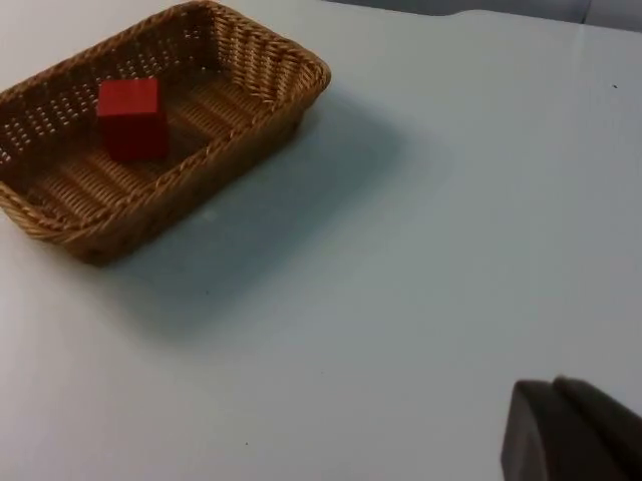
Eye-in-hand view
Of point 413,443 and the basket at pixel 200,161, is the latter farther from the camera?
yes
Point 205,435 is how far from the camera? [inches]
15.8 inches
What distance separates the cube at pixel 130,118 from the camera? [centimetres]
52.4 centimetres
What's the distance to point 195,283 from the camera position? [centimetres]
48.2 centimetres
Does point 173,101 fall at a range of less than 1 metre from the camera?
yes
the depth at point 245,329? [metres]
0.454 metres
